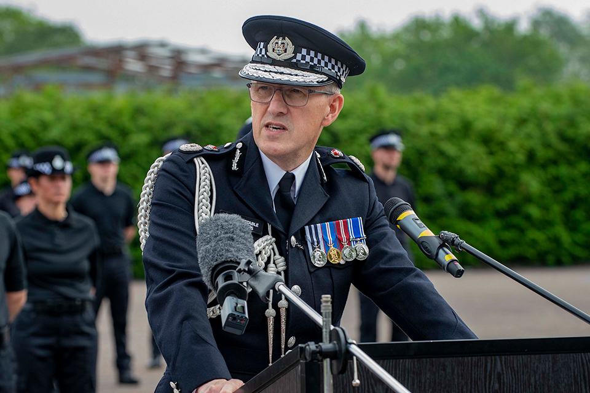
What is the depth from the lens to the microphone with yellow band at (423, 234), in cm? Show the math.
Edges: (387, 200), (462, 275)
Actual size parallel to the image plane ≈ 31.0 cm
Size in the image = √((462 − 387)² + (275 − 200)²) = 106 px
Focal length ≈ 1470 px
Distance from the camera = focal length × actual size / size in the image = 1470 × 31.0 / 106 = 429.9 cm
